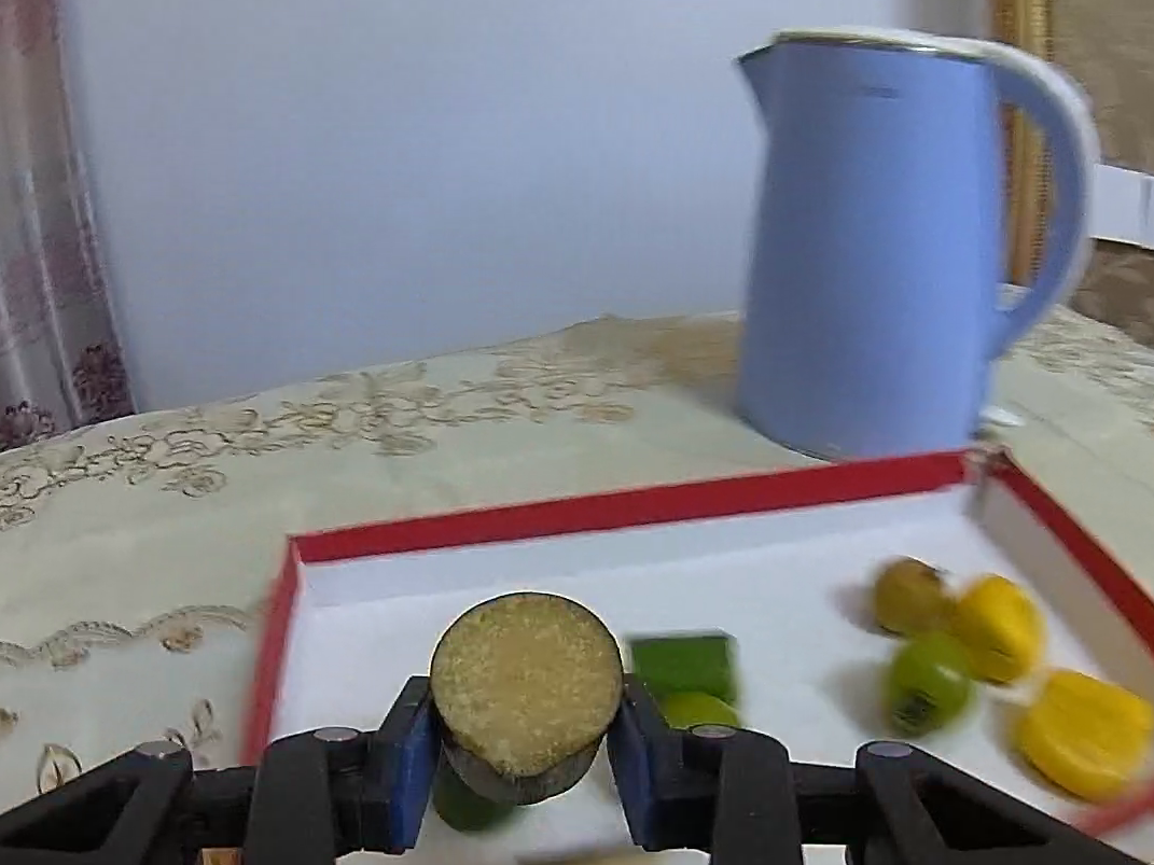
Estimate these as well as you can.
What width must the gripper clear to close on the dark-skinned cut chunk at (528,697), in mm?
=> That'd be about 33 millimetres.
